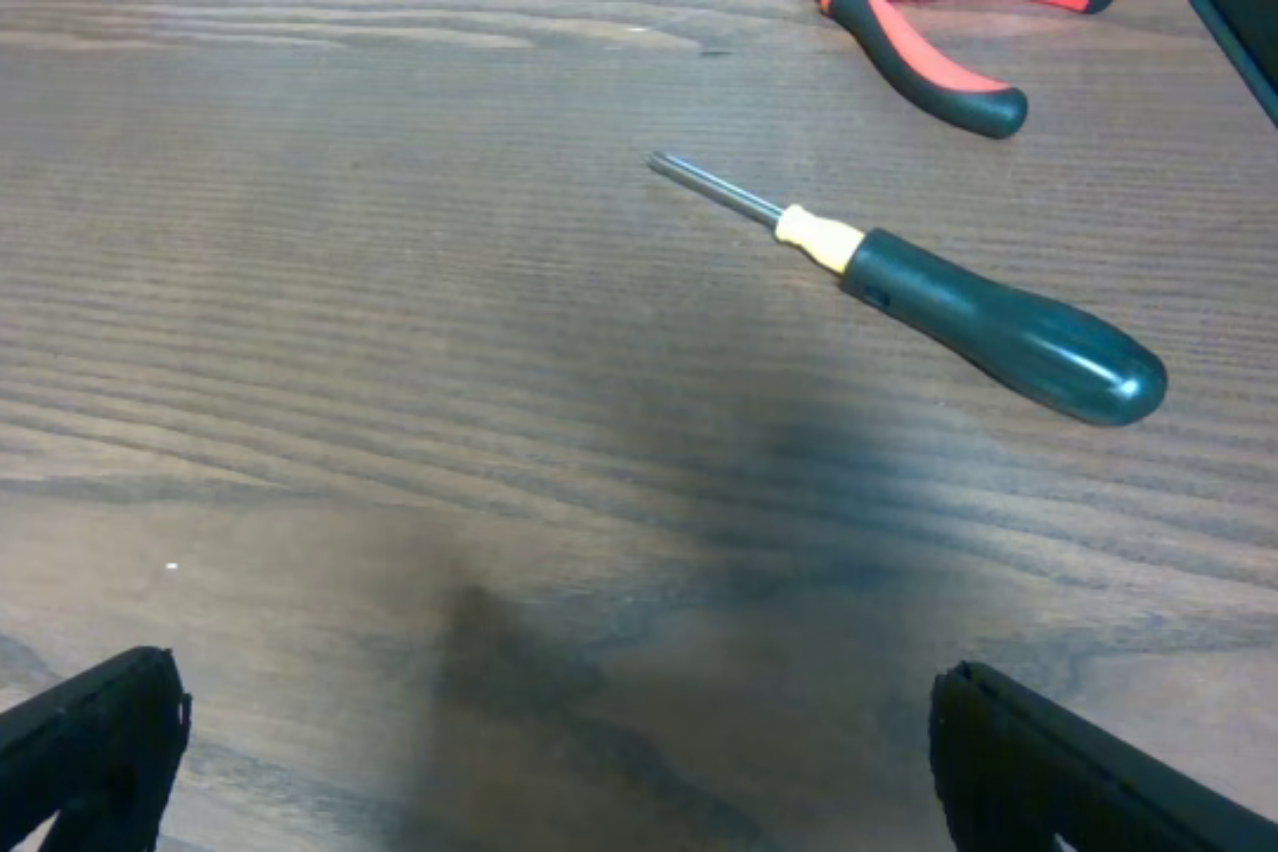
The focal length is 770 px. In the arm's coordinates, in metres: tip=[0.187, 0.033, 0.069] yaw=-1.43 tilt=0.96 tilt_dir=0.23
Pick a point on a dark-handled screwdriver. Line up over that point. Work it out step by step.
Dark-handled screwdriver: pixel (1037, 341)
Where the gripper would land: (605, 762)
Error right in the picture ~ 0.105 m
Error up in the picture ~ 0.088 m
Picture right, in the arm's axes = (cos(yaw), sin(yaw)) = (cos(-1.43), sin(-1.43)) = (0.140, -0.990)
Picture up, in the arm's axes = (-sin(yaw), cos(yaw)) = (0.990, 0.140)
Move = error right * picture right + error up * picture up = 0.105 * (0.140, -0.990) + 0.088 * (0.990, 0.140) = (0.102, -0.092) m
Target = tip + move = (0.187, 0.033) + (0.102, -0.092) = (0.289, -0.059) m
Length of the move = sqrt(0.102**2 + (-0.092)**2) = 0.137 m
Lined up already (within 0.02 m)? 0.137 >= 0.02, so no
